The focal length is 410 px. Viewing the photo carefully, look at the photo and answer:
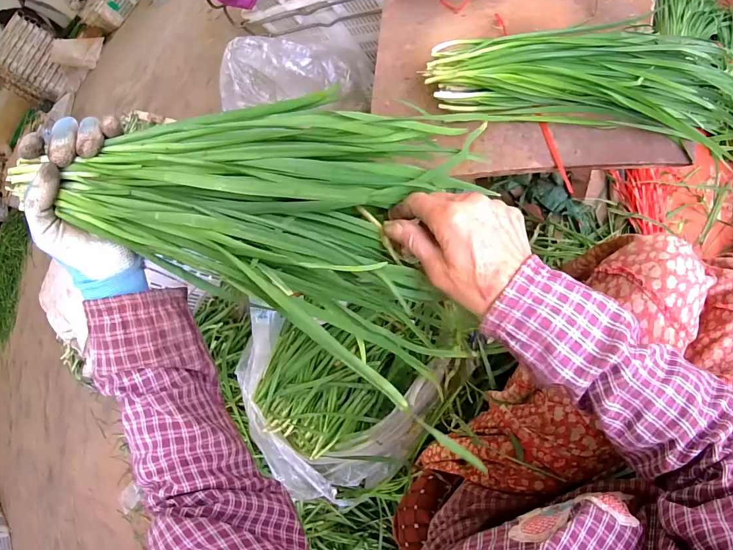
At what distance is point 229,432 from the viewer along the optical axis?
1.055 ft

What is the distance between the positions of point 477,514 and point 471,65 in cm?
52.2

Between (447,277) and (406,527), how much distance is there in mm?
367

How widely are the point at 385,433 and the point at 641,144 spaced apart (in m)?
0.541

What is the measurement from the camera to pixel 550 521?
0.237 m

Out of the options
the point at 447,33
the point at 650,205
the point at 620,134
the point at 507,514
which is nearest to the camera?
the point at 507,514

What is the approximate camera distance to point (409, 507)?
0.466m

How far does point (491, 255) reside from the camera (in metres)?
0.258

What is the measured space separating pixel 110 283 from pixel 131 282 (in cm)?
1.9

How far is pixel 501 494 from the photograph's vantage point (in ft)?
1.207

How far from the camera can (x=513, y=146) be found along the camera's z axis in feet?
1.456

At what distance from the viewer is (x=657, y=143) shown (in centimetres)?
37.0

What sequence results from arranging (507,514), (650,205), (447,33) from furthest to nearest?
(650,205)
(447,33)
(507,514)

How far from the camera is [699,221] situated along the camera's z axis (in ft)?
2.023

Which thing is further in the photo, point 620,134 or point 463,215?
point 620,134

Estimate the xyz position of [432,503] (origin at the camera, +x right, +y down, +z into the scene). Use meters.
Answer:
(0.081, 0.296, 0.460)

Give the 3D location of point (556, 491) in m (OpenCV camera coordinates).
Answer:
(0.188, 0.216, 0.331)

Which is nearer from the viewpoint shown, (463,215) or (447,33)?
(463,215)

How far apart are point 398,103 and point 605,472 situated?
0.527 meters

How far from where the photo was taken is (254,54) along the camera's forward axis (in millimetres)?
830

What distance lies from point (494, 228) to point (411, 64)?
393 mm

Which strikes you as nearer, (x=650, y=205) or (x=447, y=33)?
(x=447, y=33)

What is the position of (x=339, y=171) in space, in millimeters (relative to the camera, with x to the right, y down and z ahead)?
(-22, -80, 305)
